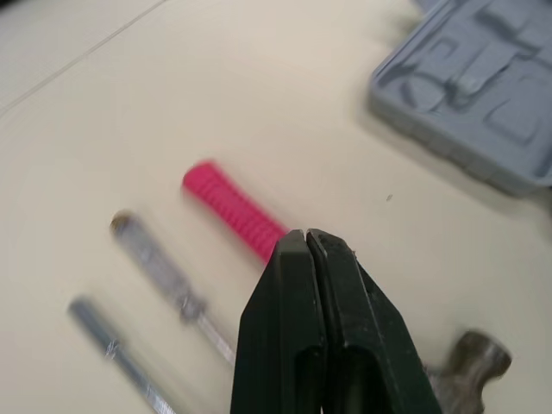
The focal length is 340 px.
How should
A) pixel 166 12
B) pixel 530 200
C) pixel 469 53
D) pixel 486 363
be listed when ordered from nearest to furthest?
pixel 486 363
pixel 530 200
pixel 469 53
pixel 166 12

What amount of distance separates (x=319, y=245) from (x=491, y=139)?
0.578 ft

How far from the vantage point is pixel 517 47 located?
0.234m

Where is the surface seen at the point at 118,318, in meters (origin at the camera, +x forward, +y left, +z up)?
(0.167, 0.079, -0.055)

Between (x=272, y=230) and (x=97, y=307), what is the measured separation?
97 millimetres

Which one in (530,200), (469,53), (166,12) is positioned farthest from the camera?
(166,12)

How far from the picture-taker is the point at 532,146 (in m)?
0.199

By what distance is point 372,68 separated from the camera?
9.33 inches

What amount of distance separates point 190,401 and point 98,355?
0.163 feet

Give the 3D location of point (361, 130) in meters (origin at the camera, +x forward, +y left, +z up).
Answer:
(0.213, -0.052, 0.049)

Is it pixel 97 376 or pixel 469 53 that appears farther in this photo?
pixel 469 53

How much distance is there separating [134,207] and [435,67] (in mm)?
212

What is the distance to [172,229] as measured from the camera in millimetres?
188

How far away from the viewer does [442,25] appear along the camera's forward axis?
240 millimetres

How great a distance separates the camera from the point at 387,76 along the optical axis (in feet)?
0.717

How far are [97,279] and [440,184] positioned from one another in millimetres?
196

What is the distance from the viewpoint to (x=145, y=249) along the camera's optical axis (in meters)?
0.180

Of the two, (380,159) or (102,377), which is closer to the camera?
(102,377)

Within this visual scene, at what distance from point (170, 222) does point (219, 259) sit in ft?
0.120

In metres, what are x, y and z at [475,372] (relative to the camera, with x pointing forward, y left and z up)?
(0.146, -0.085, -0.071)

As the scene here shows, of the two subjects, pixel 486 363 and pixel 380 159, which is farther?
pixel 380 159

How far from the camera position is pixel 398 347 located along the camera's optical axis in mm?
60

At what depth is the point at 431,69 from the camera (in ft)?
0.738
